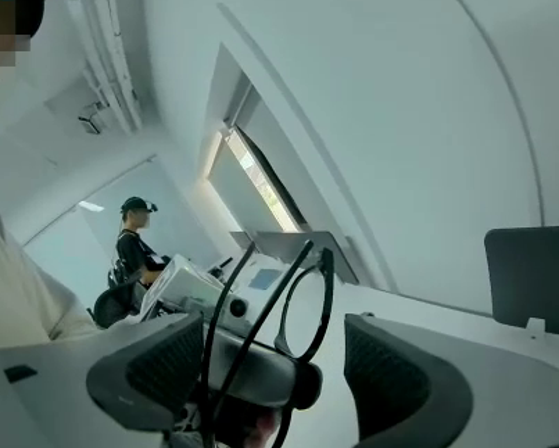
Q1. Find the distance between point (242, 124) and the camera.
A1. Roughly 1.20 metres.

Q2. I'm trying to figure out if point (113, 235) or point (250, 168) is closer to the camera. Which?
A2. Closer: point (250, 168)

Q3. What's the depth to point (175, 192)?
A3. I'd say 2.36 metres.

